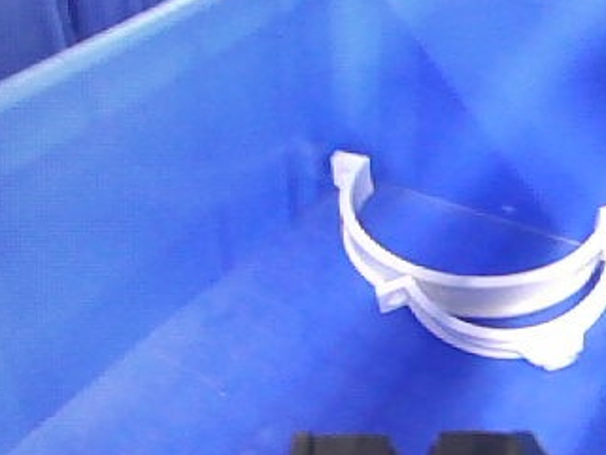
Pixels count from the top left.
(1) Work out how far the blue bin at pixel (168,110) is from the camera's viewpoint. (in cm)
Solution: 45.6cm or so.
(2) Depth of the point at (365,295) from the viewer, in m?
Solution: Maybe 0.525m.
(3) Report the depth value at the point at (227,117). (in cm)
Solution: It's 49.6cm away.
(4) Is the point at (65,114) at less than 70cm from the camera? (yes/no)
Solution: Yes.
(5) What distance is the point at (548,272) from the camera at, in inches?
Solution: The camera is 19.5in from the point at (548,272).
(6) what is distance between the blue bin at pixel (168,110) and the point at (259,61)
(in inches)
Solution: Around 2.8in, point to point.
